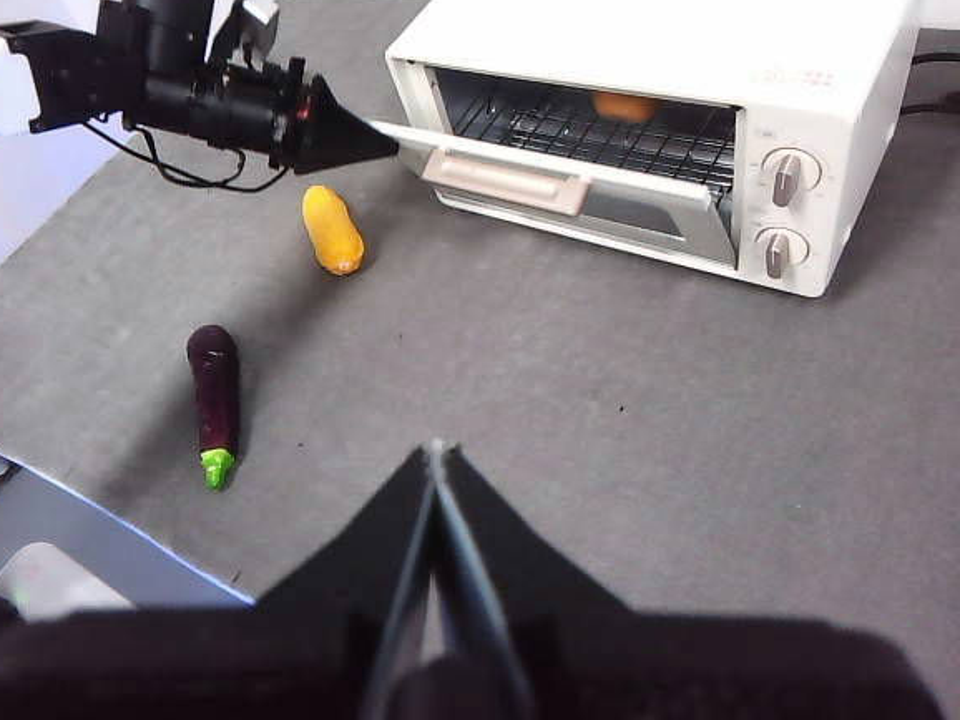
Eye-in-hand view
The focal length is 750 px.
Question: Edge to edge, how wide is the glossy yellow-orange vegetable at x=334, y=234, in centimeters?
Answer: 4.6 cm

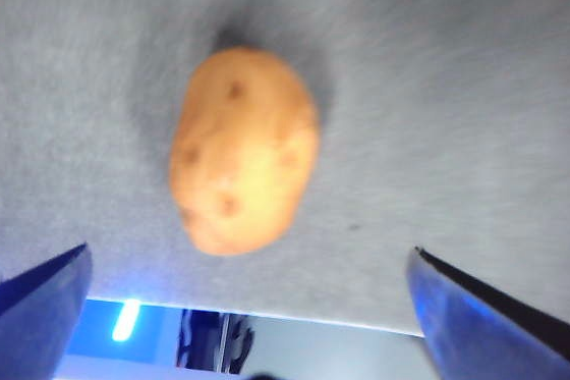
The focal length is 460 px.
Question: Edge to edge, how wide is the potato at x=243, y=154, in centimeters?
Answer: 6.4 cm

